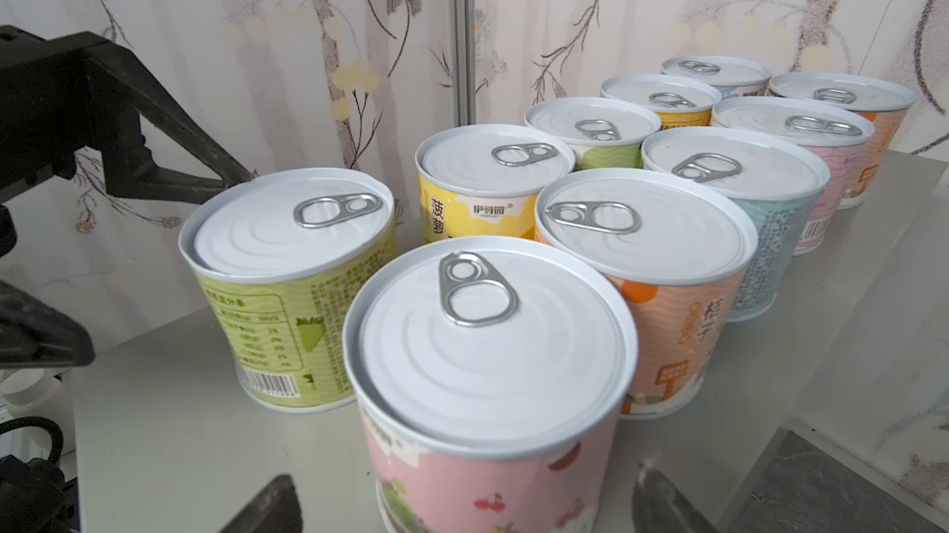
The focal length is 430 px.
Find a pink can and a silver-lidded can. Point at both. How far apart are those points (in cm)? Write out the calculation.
Pink can: at (492, 338), depth ≈ 11.1 cm
Silver-lidded can: at (282, 243), depth ≈ 14.8 cm
Offset across the image ≈ 7.5 cm
Depth offset = 14.8 - 11.1 = 3.7 cm
Distance = √(offset across the image² + depth offset²) = √(7.5² + 3.7²) = 8.4 cm
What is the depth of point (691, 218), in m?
0.158
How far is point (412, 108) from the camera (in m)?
0.842
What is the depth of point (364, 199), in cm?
17.2
